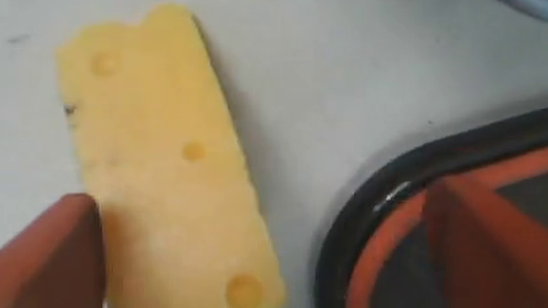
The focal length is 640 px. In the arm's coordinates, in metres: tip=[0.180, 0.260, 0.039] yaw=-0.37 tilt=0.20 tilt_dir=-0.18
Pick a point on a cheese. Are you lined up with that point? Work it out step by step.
Cheese: at (193, 265)
Going straight down, the gripper lands at: (270, 226)
Offset right in the image ≈ -0.015 m
Offset up in the image ≈ -0.005 m
Image right, in the arm's axes = (cos(yaw), sin(yaw)) = (cos(-0.37), sin(-0.37)) = (0.932, -0.362)
Image up, in the arm's axes = (-sin(yaw), cos(yaw)) = (0.362, 0.932)
Move = offset right * image right + offset up * image up = -0.015 * (0.932, -0.362) + (-0.005) * (0.362, 0.932) = (-0.016, 0.001) m
Goal = tip + move = (0.180, 0.260) + (-0.016, 0.001) = (0.164, 0.261) m
Distance to move = sqrt((-0.016)^2 + 0.001^2) = 0.016 m
Lined up (within 0.02 m)? 0.016 < 0.02, so yes
